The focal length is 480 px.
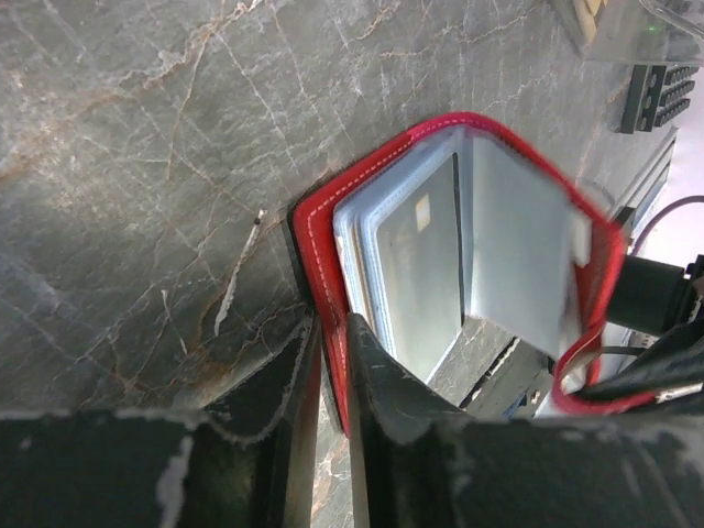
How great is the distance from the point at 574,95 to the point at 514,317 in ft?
0.50

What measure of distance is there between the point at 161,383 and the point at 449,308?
0.13m

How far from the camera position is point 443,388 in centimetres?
25.2

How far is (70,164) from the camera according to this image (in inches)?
3.38

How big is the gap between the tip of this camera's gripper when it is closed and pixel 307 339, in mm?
30

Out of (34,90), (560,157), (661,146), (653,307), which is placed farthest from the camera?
(661,146)

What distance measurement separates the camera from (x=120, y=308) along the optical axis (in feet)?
0.33

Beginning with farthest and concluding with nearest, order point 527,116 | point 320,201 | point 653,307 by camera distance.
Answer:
point 653,307
point 527,116
point 320,201

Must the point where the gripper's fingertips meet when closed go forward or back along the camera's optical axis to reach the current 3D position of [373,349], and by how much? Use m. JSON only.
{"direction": "back", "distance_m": 0.036}

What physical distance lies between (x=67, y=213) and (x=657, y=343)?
203mm

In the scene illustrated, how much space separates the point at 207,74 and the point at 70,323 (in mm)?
60

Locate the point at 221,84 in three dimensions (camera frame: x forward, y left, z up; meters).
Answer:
(0.105, 0.029, 0.040)

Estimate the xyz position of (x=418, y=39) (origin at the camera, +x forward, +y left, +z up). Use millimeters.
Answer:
(155, -21, 73)

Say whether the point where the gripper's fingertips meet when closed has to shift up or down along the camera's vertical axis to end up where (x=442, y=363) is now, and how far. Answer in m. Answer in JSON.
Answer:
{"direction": "down", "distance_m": 0.031}

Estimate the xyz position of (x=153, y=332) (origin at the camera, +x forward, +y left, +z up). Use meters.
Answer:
(0.109, 0.046, -0.016)

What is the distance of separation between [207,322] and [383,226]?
5.9cm

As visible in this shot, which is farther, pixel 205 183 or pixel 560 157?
pixel 560 157

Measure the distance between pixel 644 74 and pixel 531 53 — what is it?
202mm

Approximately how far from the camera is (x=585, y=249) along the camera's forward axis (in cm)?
18.4

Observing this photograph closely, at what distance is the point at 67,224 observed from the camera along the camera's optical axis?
88 mm

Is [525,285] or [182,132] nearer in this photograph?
[182,132]

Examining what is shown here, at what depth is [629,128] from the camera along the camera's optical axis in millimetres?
382

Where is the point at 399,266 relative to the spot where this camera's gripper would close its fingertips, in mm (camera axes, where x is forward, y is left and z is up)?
(12, -23, 18)

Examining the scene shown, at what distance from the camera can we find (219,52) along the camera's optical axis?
0.337ft

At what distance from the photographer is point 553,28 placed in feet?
0.77

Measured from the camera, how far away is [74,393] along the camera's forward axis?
0.10 metres

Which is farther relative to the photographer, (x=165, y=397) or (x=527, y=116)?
(x=527, y=116)
